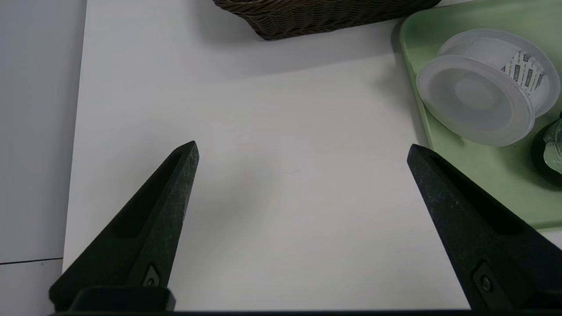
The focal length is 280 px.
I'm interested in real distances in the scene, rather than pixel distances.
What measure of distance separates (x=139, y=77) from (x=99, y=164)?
12.7 centimetres

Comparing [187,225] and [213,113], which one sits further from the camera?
[213,113]

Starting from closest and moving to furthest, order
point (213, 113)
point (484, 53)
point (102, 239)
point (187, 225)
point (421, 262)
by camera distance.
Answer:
point (102, 239) → point (484, 53) → point (421, 262) → point (187, 225) → point (213, 113)

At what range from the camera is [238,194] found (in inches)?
12.53

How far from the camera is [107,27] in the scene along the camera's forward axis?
0.411 m

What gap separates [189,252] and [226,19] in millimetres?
306

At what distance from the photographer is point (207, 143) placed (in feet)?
1.117

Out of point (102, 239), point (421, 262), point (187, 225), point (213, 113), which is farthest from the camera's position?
point (213, 113)

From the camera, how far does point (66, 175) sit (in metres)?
0.362

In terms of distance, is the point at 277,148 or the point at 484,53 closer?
the point at 484,53

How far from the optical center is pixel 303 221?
0.990ft

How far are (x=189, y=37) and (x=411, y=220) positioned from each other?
1.185 ft

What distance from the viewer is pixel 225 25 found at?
1.266ft

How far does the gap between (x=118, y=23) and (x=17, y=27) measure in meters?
0.118

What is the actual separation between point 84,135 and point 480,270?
42.8 cm

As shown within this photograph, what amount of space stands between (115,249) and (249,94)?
300 millimetres

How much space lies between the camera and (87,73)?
0.393 m

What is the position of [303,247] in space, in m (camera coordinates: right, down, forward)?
(0.023, 0.091, 0.294)

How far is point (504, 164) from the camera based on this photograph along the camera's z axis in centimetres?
29.1

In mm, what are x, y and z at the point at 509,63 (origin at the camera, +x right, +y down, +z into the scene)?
(178, -75, 218)

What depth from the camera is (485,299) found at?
7.8cm

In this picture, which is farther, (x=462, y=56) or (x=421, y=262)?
(x=421, y=262)

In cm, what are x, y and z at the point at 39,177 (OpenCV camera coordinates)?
(-28.2, 2.1, 32.7)
